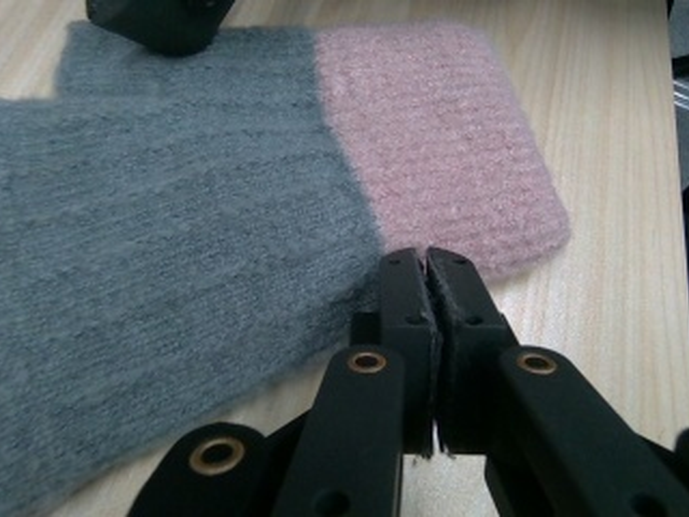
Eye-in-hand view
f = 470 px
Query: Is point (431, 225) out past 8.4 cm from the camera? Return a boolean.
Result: True
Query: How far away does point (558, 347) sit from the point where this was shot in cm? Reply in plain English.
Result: Somewhere near 12.0 cm.
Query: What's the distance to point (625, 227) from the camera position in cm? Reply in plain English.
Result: I'd estimate 14.0 cm.
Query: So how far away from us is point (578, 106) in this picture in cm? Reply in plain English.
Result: It's 15.7 cm away.
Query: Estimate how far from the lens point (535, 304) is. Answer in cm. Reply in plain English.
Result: Somewhere near 12.4 cm.
